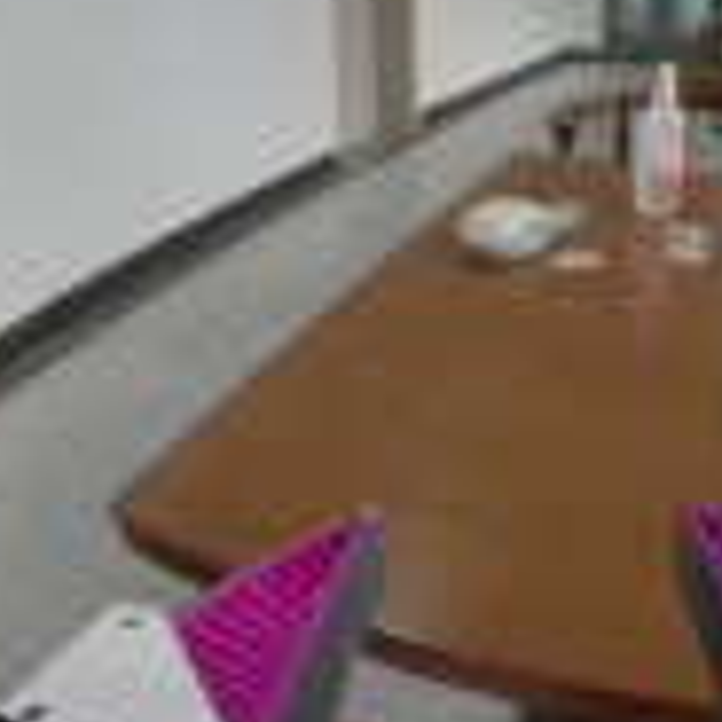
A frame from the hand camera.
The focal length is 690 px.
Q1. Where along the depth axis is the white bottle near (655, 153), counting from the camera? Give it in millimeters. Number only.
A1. 587

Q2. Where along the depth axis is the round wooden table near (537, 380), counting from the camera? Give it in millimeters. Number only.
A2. 407

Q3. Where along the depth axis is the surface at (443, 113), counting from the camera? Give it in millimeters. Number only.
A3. 4339

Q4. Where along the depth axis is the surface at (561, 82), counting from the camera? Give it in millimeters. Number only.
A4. 5551

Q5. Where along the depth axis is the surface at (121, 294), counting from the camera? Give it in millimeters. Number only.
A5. 2288

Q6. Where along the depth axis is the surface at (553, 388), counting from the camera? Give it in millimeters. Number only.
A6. 397

